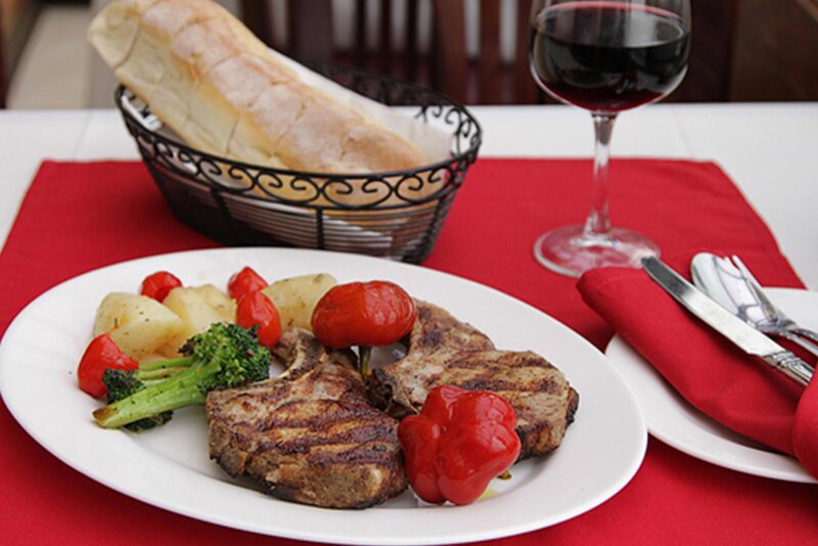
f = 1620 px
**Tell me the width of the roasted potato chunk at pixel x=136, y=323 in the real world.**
44 mm.

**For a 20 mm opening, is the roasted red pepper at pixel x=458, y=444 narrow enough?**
No.

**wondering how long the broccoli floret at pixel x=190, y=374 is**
89 mm.

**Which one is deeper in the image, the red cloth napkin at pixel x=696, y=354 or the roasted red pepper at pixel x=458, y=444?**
The red cloth napkin.

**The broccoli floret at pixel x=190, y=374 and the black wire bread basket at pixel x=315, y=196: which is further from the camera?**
The black wire bread basket.

